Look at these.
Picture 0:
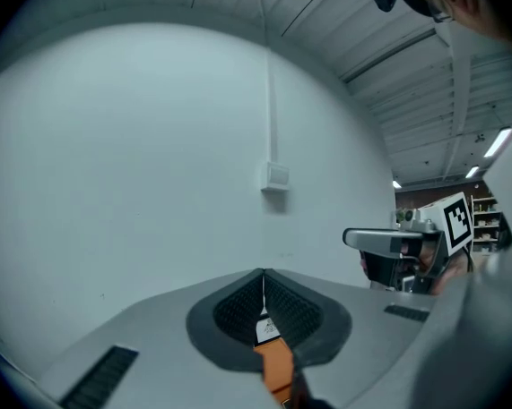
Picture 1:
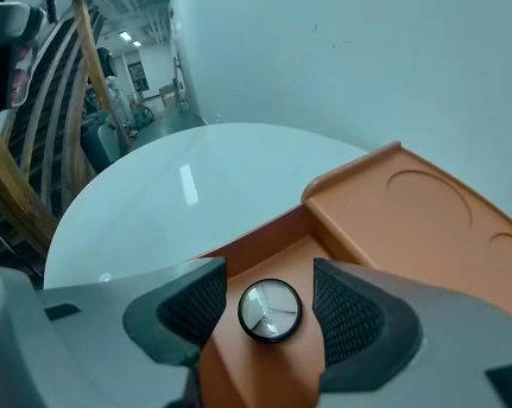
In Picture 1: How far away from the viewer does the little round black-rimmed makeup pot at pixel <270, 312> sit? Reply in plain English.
About 13.4 cm.
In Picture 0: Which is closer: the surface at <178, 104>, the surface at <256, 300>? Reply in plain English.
The surface at <256, 300> is closer.
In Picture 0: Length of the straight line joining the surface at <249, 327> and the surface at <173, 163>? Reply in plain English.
roughly 39.1 cm
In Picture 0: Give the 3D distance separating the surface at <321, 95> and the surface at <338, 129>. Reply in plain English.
Around 24.9 cm.
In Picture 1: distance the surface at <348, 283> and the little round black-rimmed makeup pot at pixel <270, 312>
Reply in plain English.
About 8.8 cm apart.
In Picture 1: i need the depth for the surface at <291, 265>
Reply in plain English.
Close to 17.1 cm.
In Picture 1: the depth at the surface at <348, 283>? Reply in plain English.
6.9 cm from the camera.
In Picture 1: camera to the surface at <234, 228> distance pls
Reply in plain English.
Roughly 22.3 cm.
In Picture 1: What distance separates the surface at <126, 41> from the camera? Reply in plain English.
Close to 265.7 cm.
